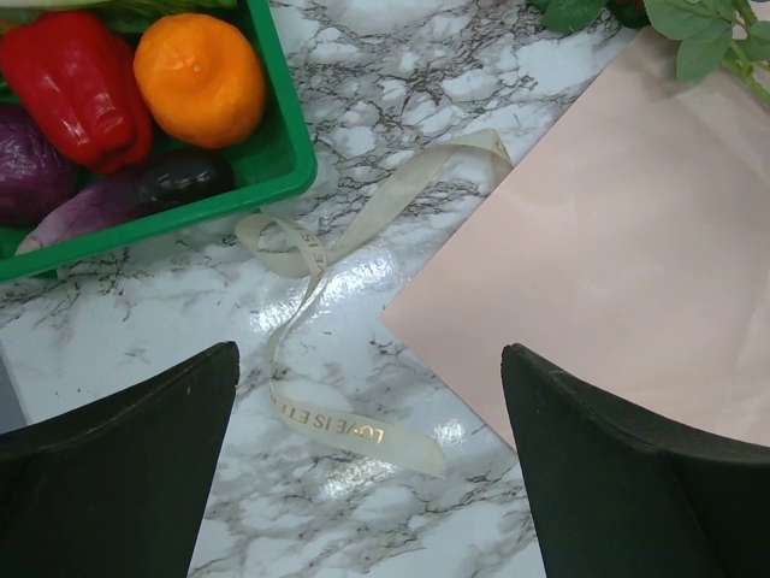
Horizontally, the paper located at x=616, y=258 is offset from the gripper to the right.
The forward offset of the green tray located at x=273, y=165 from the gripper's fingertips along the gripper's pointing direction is 204 millimetres.
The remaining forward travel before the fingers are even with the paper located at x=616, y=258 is 156 millimetres.
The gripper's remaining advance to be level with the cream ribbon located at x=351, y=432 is 55 millimetres.
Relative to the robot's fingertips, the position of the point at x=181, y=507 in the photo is lower.
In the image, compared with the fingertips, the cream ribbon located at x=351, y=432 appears lower.
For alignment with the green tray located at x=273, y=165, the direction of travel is left.
